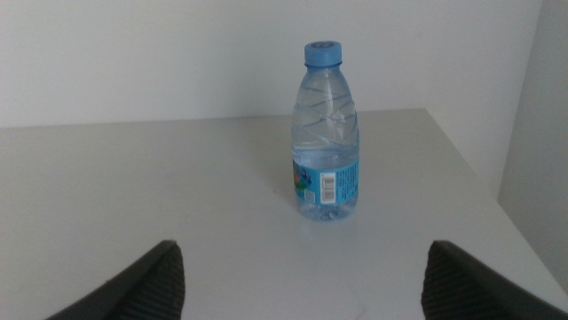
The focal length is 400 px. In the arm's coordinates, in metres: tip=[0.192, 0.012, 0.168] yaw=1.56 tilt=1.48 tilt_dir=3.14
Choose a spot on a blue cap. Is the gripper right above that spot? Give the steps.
Blue cap: pixel (322, 52)
Spot straight below the gripper: below the picture
Gap right in the picture ≈ 0.023 m
Gap up in the picture ≈ 0.236 m
Picture right, in the arm's axes = (cos(yaw), sin(yaw)) = (cos(1.56), sin(1.56)) = (0.011, 1.000)
Picture up, in the arm's axes = (-sin(yaw), cos(yaw)) = (-1.000, 0.011)
Move = gap right × picture right + gap up × picture up = 0.023 × (0.011, 1.000) + 0.236 × (-1.000, 0.011) = (-0.236, 0.026) m
New position = tip + move = (0.192, 0.012) + (-0.236, 0.026) = (-0.044, 0.038) m
Distance to move = √((-0.236)² + 0.026²) = 0.237 m
Lined up (within 0.02 m)? 0.237 ≥ 0.02, so no
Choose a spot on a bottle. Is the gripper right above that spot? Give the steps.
Bottle: pixel (324, 125)
Spot straight below the gripper: below the picture
Gap right in the picture ≈ 0.025 m
Gap up in the picture ≈ 0.239 m
Picture right, in the arm's axes = (cos(yaw), sin(yaw)) = (cos(1.56), sin(1.56)) = (0.011, 1.000)
Picture up, in the arm's axes = (-sin(yaw), cos(yaw)) = (-1.000, 0.011)
Move = gap right × picture right + gap up × picture up = 0.025 × (0.011, 1.000) + 0.239 × (-1.000, 0.011) = (-0.239, 0.028) m
New position = tip + move = (0.192, 0.012) + (-0.239, 0.028) = (-0.047, 0.040) m
Distance to move = √((-0.239)² + 0.028²) = 0.241 m
Lined up (within 0.02 m)? 0.241 ≥ 0.02, so no
